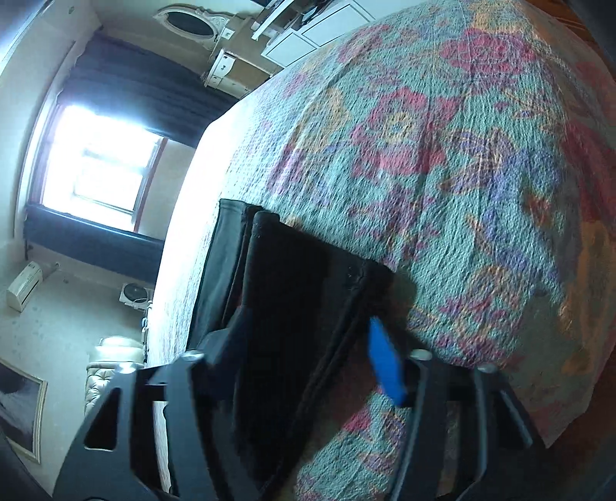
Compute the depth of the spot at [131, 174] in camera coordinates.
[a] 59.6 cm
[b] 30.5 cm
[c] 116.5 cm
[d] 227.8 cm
[d]
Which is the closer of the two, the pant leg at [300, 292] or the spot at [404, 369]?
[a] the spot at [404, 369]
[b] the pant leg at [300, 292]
[a]
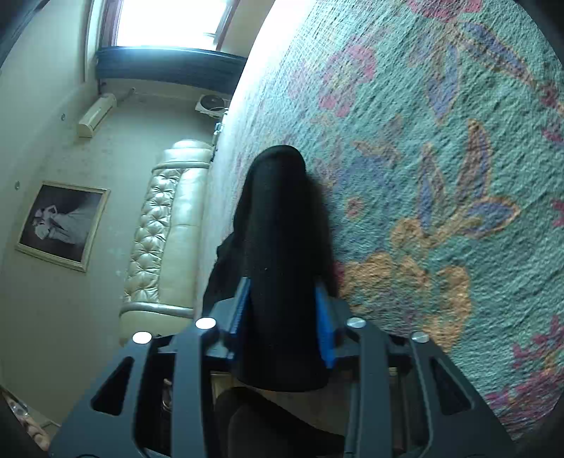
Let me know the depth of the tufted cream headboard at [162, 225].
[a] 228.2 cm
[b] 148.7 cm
[b]
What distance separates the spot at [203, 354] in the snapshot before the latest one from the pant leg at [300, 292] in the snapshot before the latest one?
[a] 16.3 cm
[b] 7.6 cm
[b]
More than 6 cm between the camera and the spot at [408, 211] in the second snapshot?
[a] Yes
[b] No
[a]
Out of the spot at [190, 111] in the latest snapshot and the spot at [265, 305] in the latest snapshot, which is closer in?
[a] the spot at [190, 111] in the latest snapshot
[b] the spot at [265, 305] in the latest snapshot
[b]
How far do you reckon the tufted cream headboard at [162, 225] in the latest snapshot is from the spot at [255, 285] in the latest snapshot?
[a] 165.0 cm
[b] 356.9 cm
[a]
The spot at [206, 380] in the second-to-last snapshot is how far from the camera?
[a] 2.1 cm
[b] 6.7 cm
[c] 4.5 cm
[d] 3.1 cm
[b]
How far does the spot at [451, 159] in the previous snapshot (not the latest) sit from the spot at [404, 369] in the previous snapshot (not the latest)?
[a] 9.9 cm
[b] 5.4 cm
[a]
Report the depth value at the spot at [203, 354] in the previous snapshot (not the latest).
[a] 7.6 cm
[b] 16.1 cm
[a]
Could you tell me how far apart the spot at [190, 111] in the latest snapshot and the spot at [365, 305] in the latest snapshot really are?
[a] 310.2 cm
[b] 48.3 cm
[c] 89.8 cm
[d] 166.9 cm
[a]
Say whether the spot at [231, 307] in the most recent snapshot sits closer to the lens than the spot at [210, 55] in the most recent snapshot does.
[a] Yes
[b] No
[a]
